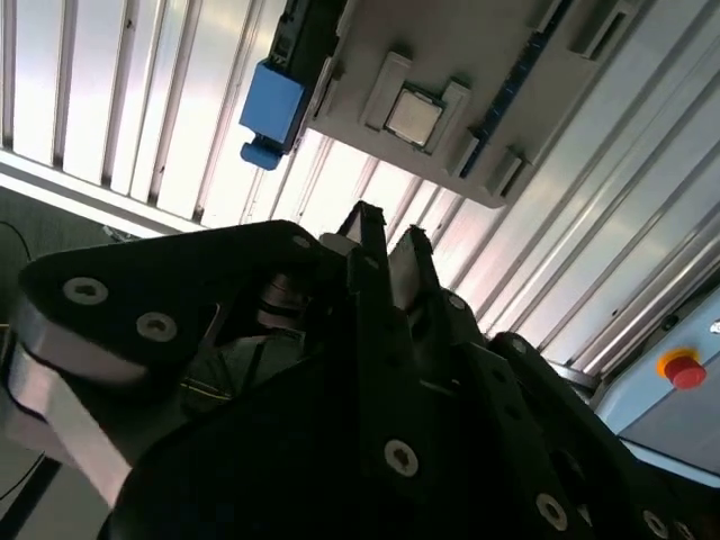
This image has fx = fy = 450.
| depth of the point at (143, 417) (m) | 0.07 |
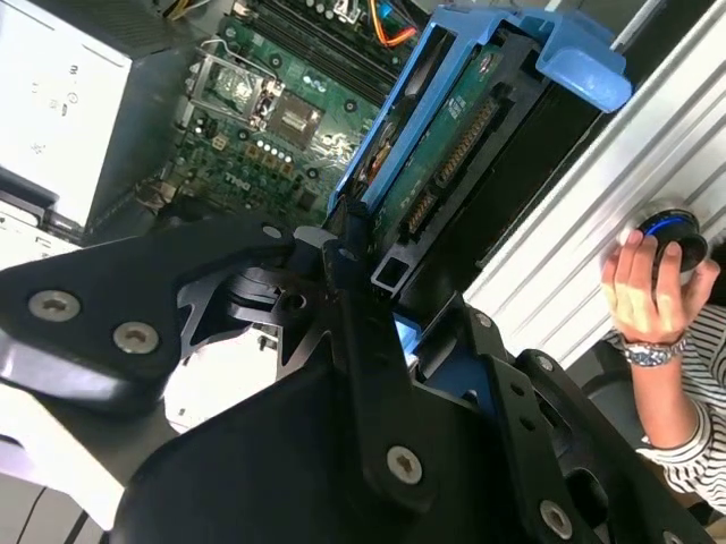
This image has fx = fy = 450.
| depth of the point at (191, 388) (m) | 0.64 |
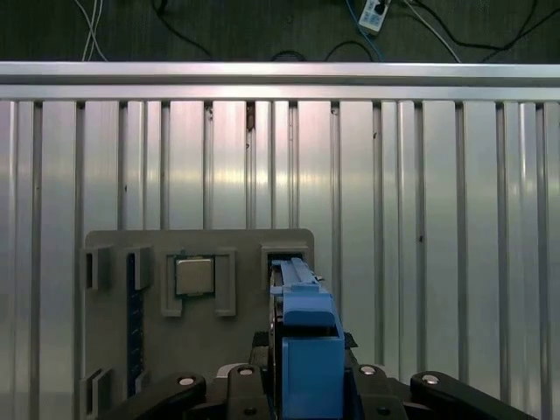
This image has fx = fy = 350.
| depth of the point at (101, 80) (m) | 0.33 |
